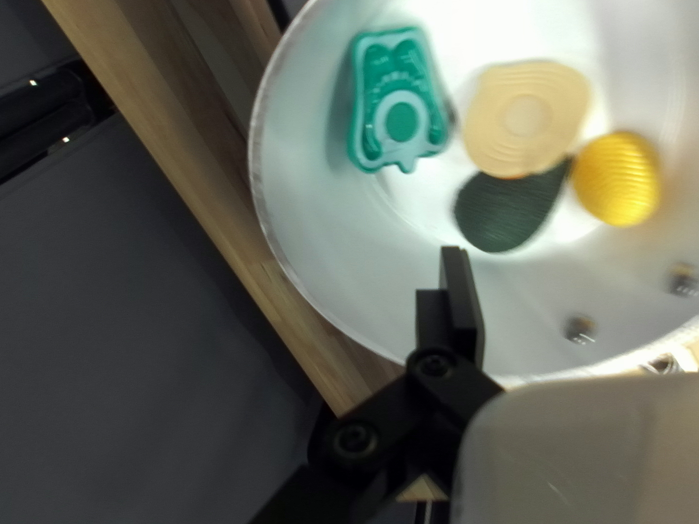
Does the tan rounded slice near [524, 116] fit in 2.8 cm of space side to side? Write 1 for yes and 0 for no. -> 0
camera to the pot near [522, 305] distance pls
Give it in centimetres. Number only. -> 26.4
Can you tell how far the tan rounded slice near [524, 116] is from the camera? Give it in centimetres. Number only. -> 23.6
